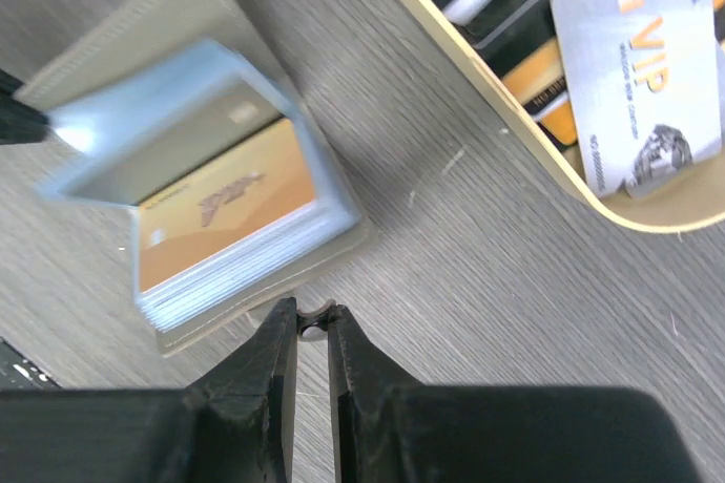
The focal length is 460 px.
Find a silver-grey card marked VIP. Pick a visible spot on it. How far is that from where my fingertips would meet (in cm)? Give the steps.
Where the fingertips would meet: at (313, 312), depth ≈ 14.9 cm
Silver-grey card marked VIP: at (638, 44), depth ≈ 17.1 cm
Forward = object depth − fingertip depth = 17.1 − 14.9 = 2.2 cm
Right of the fingertips ≈ 12.3 cm
Down from the fingertips ≈ -9.9 cm
Distance = √(forward² + right² + down²) = √(2.2² + 12.3² + (-9.9)²) = 15.9 cm
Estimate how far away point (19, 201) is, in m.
0.247
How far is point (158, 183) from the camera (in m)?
0.212
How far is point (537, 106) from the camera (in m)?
0.185
